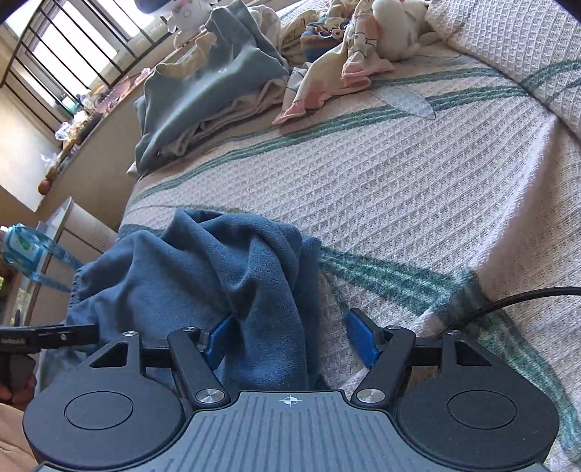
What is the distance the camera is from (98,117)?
0.96m

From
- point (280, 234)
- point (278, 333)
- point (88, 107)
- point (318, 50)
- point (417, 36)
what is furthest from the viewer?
point (88, 107)

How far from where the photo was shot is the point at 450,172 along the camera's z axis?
0.516ft

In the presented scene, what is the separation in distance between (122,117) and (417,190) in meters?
0.96

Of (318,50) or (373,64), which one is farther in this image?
(318,50)

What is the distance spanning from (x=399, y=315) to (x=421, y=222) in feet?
0.19

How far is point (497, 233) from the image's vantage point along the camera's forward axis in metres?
0.11

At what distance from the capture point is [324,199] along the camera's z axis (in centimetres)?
20.1

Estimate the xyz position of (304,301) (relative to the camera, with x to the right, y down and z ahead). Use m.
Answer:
(0.008, 0.037, 0.153)

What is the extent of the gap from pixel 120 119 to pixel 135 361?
984mm

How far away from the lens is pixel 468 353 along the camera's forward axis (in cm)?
6.8

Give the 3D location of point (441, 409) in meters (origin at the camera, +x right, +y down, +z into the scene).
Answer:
(0.034, 0.038, 0.045)

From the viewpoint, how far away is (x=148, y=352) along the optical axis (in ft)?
0.25

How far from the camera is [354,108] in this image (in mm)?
239

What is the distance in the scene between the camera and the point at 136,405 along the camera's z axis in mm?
46

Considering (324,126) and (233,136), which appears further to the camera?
(233,136)

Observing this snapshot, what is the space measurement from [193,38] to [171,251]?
0.73 metres
